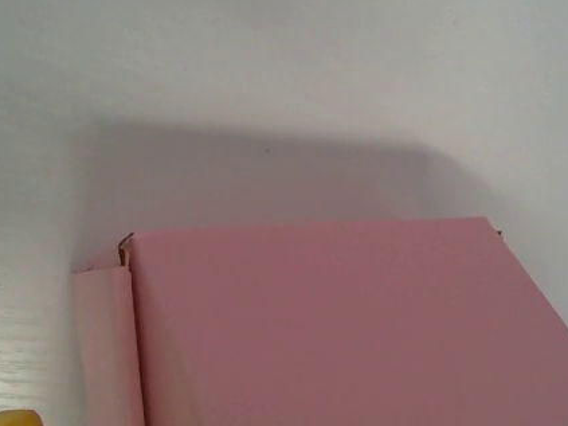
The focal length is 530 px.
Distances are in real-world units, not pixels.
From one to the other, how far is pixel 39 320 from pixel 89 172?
0.143 feet

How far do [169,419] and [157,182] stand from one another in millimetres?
71

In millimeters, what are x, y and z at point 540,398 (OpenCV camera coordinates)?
(74, 53, 145)

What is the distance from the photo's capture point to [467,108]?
0.242 meters

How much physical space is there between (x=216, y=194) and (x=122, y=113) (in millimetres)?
39

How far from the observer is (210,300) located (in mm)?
126

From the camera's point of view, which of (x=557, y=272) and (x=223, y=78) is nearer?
(x=223, y=78)

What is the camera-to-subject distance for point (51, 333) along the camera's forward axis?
0.152m

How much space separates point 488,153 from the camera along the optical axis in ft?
0.859

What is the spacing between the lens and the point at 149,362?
126 millimetres

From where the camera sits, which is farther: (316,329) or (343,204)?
(343,204)

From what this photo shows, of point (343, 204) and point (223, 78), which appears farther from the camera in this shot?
point (343, 204)

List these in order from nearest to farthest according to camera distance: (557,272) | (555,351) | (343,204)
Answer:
(555,351), (343,204), (557,272)

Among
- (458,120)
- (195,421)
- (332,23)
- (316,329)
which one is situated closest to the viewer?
(195,421)

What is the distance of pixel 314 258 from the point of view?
0.150 m

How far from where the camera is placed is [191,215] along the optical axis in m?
0.169

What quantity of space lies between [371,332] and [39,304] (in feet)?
0.301

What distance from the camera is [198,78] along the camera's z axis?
0.525 feet

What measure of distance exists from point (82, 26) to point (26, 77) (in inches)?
0.76

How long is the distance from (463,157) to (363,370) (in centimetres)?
15.4

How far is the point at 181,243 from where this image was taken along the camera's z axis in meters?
0.136

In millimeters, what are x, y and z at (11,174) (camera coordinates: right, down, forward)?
(-69, -10, 136)

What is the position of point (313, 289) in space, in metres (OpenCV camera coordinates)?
(0.008, 0.021, 0.141)
